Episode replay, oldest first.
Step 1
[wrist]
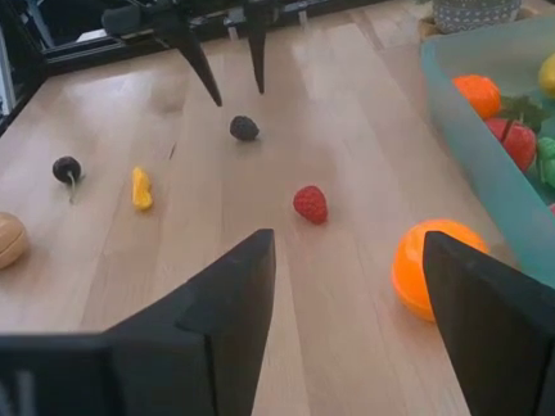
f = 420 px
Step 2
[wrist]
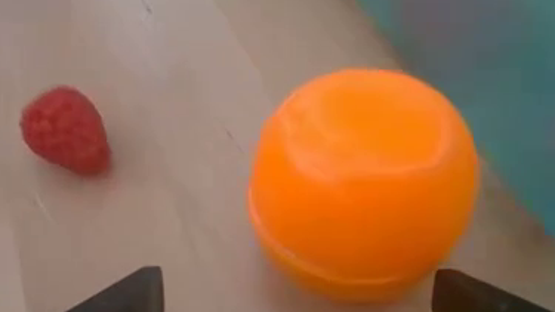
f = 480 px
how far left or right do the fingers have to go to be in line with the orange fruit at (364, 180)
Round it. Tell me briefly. 1 centimetre to the right, roughly.
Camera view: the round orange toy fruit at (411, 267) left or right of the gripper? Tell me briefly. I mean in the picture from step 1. For the round orange toy fruit at (411, 267), it's right.
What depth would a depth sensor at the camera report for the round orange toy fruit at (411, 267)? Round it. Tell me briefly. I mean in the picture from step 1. It's 23 centimetres away.
